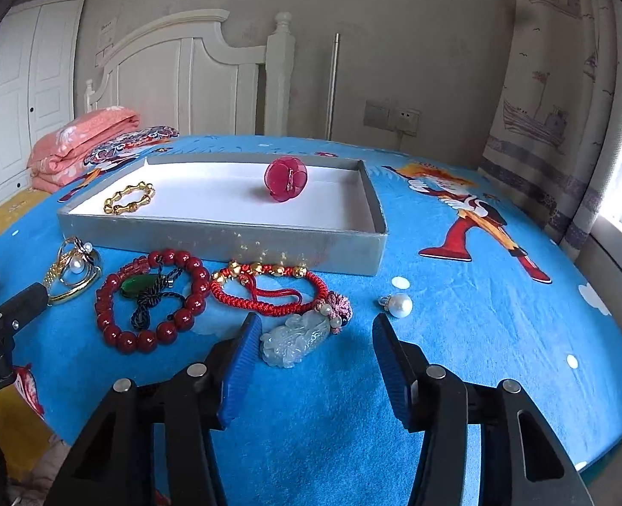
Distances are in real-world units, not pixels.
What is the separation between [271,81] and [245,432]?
921 mm

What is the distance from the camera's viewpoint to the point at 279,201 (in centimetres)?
25.0

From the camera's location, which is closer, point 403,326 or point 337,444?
point 337,444

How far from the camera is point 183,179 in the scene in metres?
0.292

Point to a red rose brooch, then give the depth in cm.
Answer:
[286, 180], 24.1 cm

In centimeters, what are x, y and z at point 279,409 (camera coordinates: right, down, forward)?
(-1.4, 6.5, 9.6)

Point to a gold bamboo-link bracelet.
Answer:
(129,198)

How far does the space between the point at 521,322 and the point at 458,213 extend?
0.568 feet

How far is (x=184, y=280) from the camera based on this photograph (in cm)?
15.4

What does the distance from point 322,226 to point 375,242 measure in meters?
0.071

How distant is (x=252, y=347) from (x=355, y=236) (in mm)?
86

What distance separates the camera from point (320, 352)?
0.401ft

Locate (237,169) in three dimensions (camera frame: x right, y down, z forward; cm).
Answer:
(-9.0, -10.1, 30.1)

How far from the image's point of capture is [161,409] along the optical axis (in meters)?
0.061

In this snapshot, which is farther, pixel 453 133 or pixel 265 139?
pixel 453 133

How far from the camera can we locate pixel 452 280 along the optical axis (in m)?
0.173

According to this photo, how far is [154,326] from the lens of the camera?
0.405 feet

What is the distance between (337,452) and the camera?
81 mm

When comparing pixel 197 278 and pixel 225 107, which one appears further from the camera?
pixel 225 107

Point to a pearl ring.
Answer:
(397, 304)
